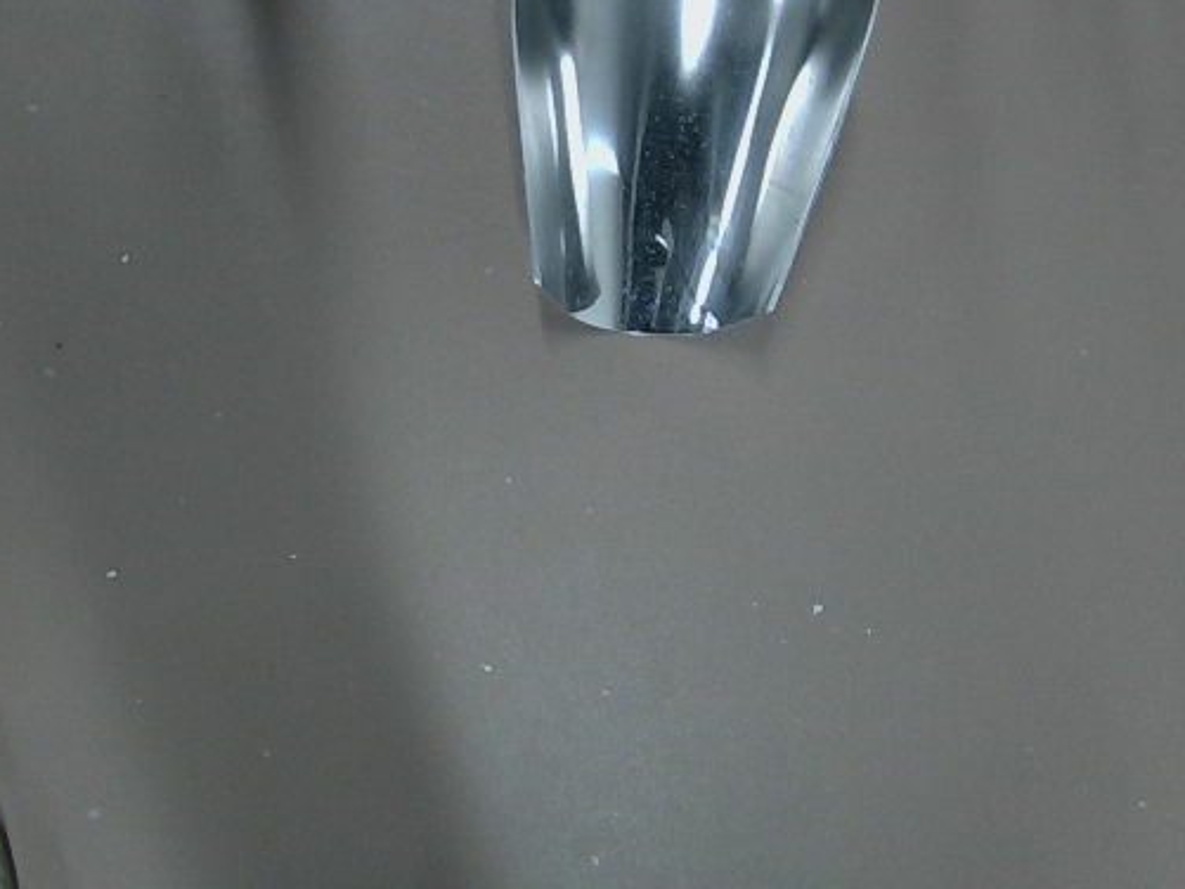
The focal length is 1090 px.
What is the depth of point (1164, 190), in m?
0.331
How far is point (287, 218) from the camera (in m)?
0.330
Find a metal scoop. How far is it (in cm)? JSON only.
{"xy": [696, 83], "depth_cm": 30.2}
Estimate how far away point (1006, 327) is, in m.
0.334
